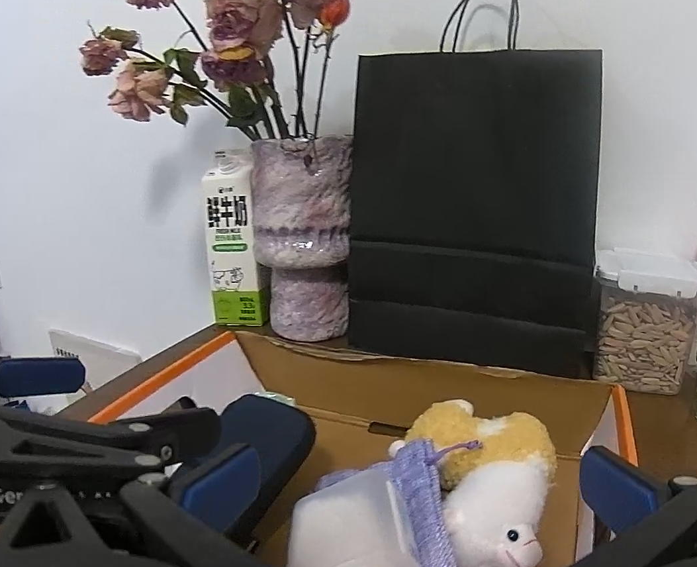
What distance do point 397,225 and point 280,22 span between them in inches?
9.54

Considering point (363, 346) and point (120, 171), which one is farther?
point (120, 171)

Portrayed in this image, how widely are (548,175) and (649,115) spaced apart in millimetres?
171

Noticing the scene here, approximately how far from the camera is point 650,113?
437 mm

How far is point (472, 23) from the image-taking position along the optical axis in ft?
1.661

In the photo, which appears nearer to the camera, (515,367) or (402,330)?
(515,367)

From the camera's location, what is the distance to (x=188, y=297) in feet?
2.752

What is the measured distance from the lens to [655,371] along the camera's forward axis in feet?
1.330

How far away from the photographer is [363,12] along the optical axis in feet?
1.829

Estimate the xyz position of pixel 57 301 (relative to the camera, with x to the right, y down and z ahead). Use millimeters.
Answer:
(-745, 25, 1098)

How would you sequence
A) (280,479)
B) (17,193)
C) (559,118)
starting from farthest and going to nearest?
(17,193)
(559,118)
(280,479)

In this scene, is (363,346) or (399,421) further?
(363,346)

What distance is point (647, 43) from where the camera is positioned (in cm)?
41.5

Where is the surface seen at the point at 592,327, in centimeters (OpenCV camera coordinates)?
(23.0, 3.9, 42.6)

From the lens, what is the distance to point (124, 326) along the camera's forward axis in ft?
3.177

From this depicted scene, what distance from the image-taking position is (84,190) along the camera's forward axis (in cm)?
92.9

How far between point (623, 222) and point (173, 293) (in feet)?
2.401

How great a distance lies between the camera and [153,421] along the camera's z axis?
153 millimetres

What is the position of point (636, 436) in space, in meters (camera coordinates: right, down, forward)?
(0.242, 0.127, 0.352)

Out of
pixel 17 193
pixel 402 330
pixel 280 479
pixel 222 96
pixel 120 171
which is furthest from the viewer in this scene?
pixel 17 193

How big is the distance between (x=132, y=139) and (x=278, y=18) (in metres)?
0.507

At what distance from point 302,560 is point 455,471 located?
10.9 cm

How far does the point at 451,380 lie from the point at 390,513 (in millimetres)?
143
